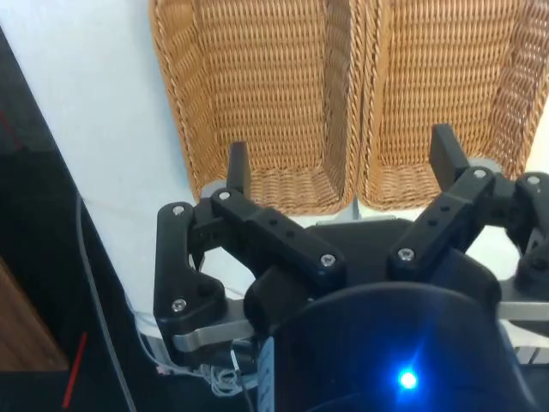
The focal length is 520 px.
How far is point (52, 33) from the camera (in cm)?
55.9
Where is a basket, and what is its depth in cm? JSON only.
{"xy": [266, 73], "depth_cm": 57.8}
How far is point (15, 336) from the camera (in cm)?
100.9
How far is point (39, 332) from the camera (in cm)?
100.1
